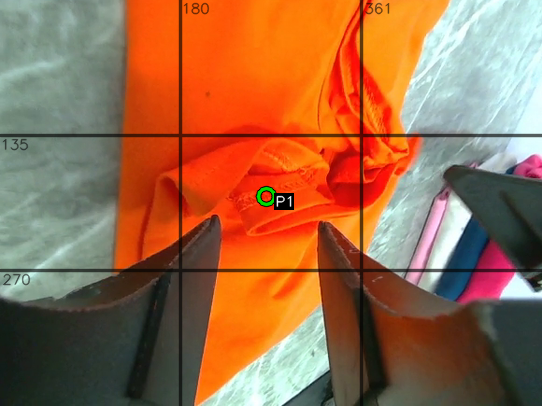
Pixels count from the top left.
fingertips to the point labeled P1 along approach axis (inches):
1.3
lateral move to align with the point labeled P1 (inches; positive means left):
0.1
